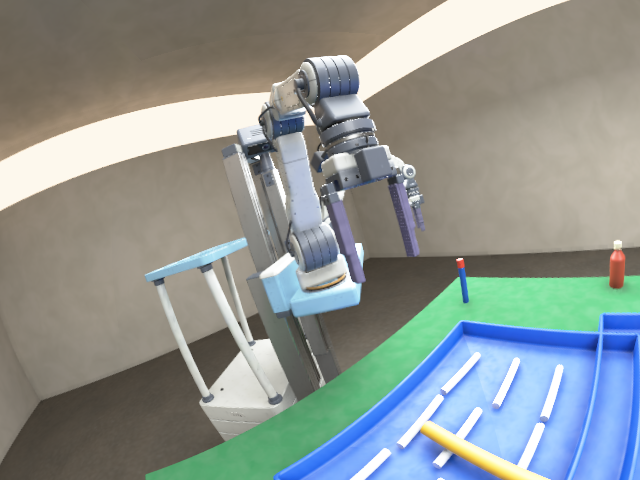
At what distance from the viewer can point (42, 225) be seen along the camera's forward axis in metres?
2.042

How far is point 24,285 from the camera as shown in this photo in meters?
1.823

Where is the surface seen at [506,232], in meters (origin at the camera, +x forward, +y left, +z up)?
(2.653, -2.250, 0.090)

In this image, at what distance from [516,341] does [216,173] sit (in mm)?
3713

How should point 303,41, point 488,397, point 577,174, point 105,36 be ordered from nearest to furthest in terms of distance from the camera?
point 488,397 < point 105,36 < point 577,174 < point 303,41

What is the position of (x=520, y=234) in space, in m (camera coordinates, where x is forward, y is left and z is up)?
(2.503, -2.361, 0.065)

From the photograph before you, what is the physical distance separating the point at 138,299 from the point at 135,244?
0.701 meters

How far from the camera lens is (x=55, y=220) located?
2.162 meters

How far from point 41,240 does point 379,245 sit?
206.26 inches

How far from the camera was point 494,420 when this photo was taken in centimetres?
32.9

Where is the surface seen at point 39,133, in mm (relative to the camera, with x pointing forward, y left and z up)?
(1928, 3836, 1457)

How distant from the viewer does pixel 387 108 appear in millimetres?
3462

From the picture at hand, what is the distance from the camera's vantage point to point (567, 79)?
1448mm

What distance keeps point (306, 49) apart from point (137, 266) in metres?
3.745

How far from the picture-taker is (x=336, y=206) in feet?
0.959

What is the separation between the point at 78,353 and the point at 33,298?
0.949 meters

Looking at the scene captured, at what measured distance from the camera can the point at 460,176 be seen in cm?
295.3

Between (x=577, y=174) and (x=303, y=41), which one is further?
(x=303, y=41)

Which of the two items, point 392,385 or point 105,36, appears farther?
point 105,36

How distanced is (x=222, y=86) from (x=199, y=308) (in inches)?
129.61

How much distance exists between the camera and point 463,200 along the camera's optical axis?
119.20 inches

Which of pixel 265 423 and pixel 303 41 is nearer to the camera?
pixel 265 423

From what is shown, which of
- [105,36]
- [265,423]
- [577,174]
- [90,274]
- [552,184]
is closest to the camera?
[265,423]
